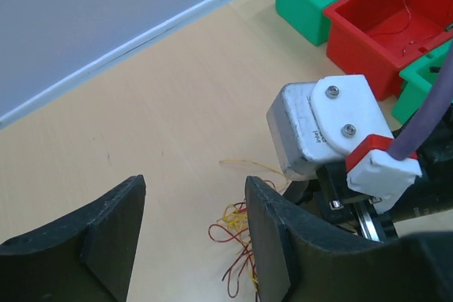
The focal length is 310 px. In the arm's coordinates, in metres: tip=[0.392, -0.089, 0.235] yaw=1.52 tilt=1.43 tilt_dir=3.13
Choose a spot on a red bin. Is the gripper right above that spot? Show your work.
Red bin: pixel (394, 20)
Going straight down, the gripper lands at: (245, 262)
Gap right in the picture: about 0.234 m
Gap up in the picture: about 0.312 m
Picture right, in the arm's axes = (cos(yaw), sin(yaw)) = (cos(1.52), sin(1.52)) = (0.051, 0.999)
Picture up, in the arm's axes = (-sin(yaw), cos(yaw)) = (-0.999, 0.051)
Move = gap right * picture right + gap up * picture up = 0.234 * (0.051, 0.999) + 0.312 * (-0.999, 0.051) = (-0.300, 0.250) m
Goal = tip + move = (0.392, -0.089) + (-0.300, 0.250) = (0.092, 0.161) m
Length of the move = sqrt((-0.300)^2 + 0.250^2) = 0.391 m
Lined up (within 0.02 m)? 0.391 >= 0.02, so no
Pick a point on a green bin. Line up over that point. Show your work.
Green bin: pixel (419, 79)
Going straight down, the gripper lands at: (245, 262)
Gap right in the picture: about 0.191 m
Gap up in the picture: about 0.149 m
Picture right, in the arm's axes = (cos(yaw), sin(yaw)) = (cos(1.52), sin(1.52)) = (0.051, 0.999)
Picture up, in the arm's axes = (-sin(yaw), cos(yaw)) = (-0.999, 0.051)
Move = gap right * picture right + gap up * picture up = 0.191 * (0.051, 0.999) + 0.149 * (-0.999, 0.051) = (-0.139, 0.198) m
Goal = tip + move = (0.392, -0.089) + (-0.139, 0.198) = (0.253, 0.109) m
Length of the move = sqrt((-0.139)^2 + 0.198^2) = 0.242 m
Lined up before moving (within 0.02 m)? 0.242 >= 0.02, so no
